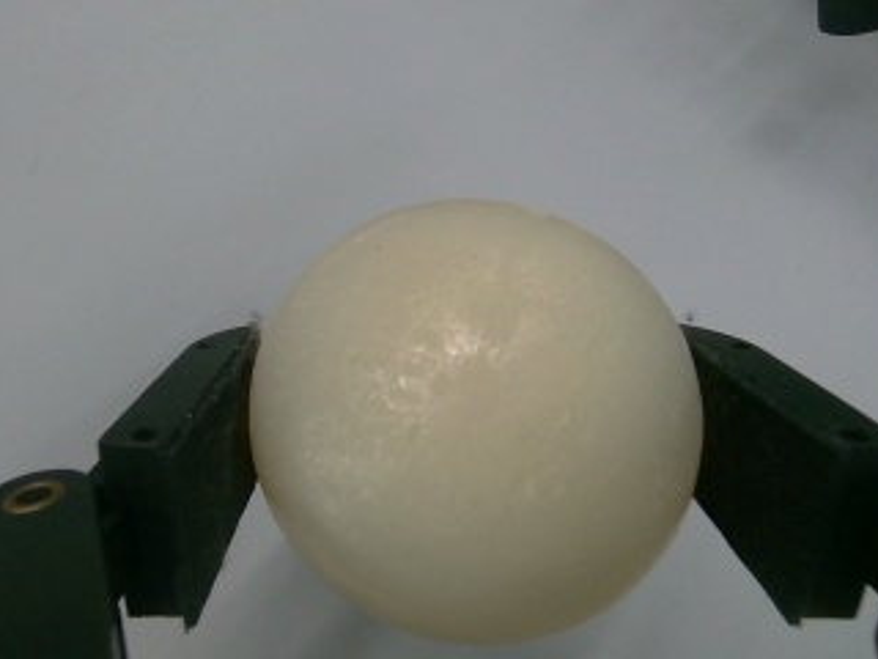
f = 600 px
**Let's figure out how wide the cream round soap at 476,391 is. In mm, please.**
60 millimeters.

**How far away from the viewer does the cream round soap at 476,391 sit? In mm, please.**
73 millimeters.

